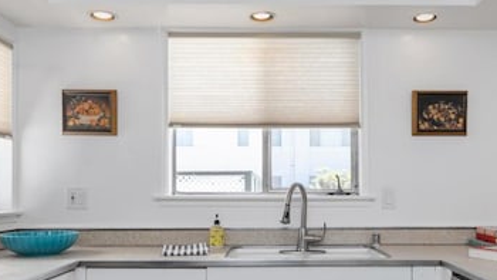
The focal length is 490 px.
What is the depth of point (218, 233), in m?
2.645
